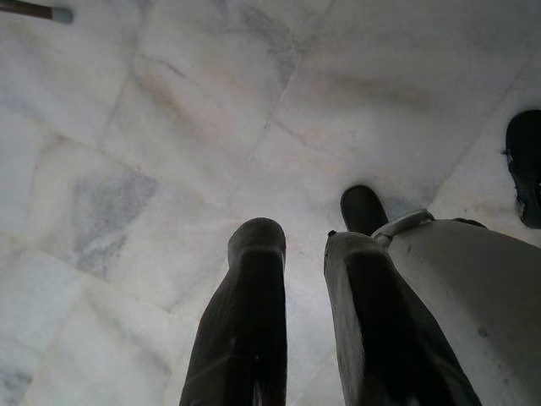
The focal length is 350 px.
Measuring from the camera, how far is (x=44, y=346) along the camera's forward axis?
0.784 meters

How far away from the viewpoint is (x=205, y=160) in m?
0.652

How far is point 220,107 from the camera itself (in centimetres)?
63.4

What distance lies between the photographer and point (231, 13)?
612mm

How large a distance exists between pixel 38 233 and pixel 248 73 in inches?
21.88

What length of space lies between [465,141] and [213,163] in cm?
44.3

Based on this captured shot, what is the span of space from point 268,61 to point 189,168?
24.4cm

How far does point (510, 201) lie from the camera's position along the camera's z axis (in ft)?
1.916

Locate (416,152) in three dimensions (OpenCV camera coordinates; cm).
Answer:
(24.6, -8.6, 59.5)

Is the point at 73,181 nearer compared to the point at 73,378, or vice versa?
the point at 73,181

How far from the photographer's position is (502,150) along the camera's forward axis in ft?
1.881

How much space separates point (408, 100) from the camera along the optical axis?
0.585 metres

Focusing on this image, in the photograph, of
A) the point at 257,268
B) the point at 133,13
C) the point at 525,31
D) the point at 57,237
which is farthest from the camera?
the point at 57,237

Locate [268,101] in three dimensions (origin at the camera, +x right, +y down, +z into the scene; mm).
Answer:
(-9, -182, 620)

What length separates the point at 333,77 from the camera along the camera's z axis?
599 millimetres

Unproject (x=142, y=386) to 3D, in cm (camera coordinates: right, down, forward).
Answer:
(-29.0, 40.9, 76.1)

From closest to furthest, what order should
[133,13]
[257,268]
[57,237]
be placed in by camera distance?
1. [257,268]
2. [133,13]
3. [57,237]

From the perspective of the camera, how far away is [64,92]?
2.219ft

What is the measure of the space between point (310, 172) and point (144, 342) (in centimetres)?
51.0

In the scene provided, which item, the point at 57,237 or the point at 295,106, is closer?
the point at 295,106

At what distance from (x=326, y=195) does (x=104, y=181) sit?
0.441 meters

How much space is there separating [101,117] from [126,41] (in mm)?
152

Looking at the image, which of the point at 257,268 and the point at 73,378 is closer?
the point at 257,268
